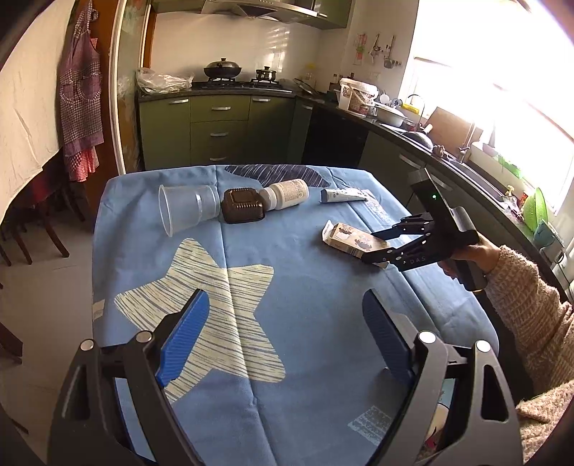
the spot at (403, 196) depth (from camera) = 0.95m
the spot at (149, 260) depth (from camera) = 0.26m
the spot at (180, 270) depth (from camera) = 0.26m
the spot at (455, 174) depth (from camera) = 0.67m
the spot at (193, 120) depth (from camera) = 1.41m
